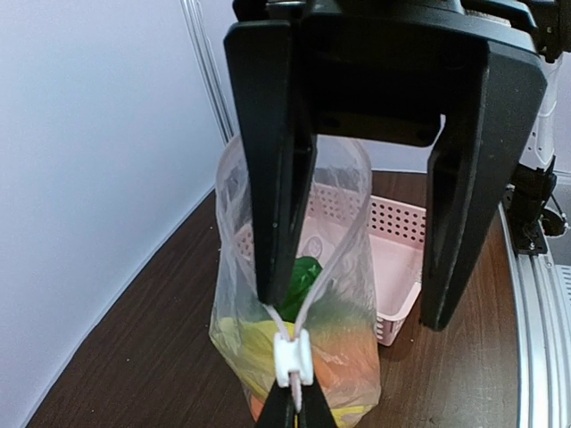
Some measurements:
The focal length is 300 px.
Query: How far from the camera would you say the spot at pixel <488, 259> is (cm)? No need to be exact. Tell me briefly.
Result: The spot at pixel <488, 259> has a depth from the camera of 43 centimetres.
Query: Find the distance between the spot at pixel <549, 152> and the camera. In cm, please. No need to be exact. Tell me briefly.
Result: The spot at pixel <549, 152> is at a depth of 33 centimetres.
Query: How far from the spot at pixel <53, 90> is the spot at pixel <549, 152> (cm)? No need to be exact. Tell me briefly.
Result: From the spot at pixel <549, 152> to the spot at pixel <53, 90> it is 84 centimetres.
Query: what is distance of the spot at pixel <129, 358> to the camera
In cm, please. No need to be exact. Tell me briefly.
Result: The depth of the spot at pixel <129, 358> is 42 centimetres.
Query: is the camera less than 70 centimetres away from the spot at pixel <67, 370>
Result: Yep
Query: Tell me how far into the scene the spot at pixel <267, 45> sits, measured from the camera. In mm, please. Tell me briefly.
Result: The spot at pixel <267, 45> appears at a camera distance of 68 millimetres.
